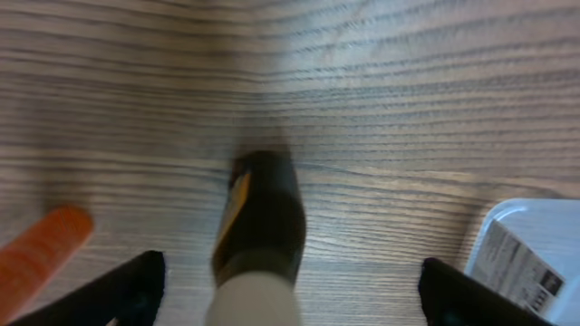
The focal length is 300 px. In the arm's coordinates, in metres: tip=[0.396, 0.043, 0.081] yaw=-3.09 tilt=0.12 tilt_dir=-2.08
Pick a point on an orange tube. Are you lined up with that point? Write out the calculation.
Orange tube: pixel (39, 252)
Spot straight below the gripper: (281, 179)
Gap right in the picture ≈ -0.122 m
Gap up in the picture ≈ -0.029 m
Picture right, in the arm's axes = (cos(yaw), sin(yaw)) = (cos(-3.09), sin(-3.09)) = (-0.999, -0.052)
Picture up, in the arm's axes = (-sin(yaw), cos(yaw)) = (0.052, -0.999)
Move = gap right * picture right + gap up * picture up = -0.122 * (-0.999, -0.052) + (-0.029) * (0.052, -0.999) = (0.120, 0.035) m
Target = tip + move = (0.396, 0.043) + (0.120, 0.035) = (0.516, 0.078) m
Length of the move = sqrt(0.120^2 + 0.035^2) = 0.125 m
Lined up (within 0.02 m)? 0.125 >= 0.02, so no
